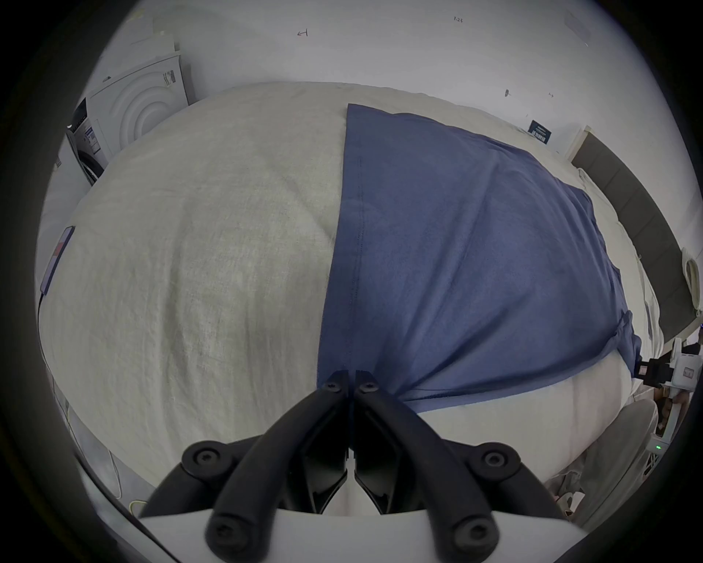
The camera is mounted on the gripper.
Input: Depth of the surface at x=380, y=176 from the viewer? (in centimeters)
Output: approx. 20.3 cm
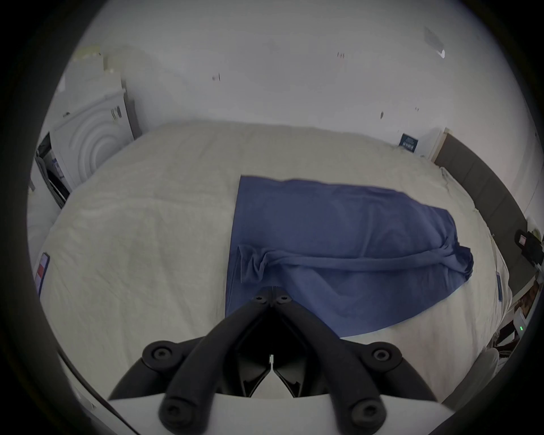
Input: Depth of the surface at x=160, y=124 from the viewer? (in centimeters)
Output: approx. 76.8 cm
